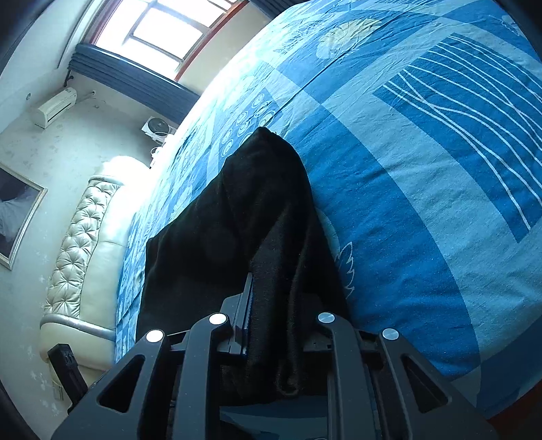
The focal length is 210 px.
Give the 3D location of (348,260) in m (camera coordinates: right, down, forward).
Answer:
(0.046, 0.024, 0.118)

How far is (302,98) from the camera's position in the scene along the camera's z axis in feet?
0.736

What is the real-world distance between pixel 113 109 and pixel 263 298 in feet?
11.952

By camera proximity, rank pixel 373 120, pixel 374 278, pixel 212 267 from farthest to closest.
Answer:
pixel 212 267 > pixel 373 120 > pixel 374 278

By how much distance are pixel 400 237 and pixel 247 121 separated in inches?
12.01

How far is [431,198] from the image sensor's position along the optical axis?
0.090 meters

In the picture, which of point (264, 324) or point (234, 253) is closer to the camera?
point (264, 324)

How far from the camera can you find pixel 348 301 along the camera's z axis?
0.108m

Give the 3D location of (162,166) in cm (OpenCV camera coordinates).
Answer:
(-63.8, -32.1, 109.6)

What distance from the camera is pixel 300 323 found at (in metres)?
0.077

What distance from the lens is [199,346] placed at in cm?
5.9

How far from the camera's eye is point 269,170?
0.150 metres

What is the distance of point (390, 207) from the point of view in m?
0.108

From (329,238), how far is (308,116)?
139mm

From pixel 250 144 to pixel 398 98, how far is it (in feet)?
0.423

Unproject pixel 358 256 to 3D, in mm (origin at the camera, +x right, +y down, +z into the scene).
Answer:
(51, 21, 114)

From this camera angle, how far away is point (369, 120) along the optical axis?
5.48 inches

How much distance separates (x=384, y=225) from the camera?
0.108m

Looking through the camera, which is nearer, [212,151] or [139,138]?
[212,151]

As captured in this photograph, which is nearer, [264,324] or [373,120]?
[264,324]

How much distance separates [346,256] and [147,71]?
3241 millimetres

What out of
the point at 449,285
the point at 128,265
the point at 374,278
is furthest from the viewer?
the point at 128,265

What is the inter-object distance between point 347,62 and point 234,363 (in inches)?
11.50
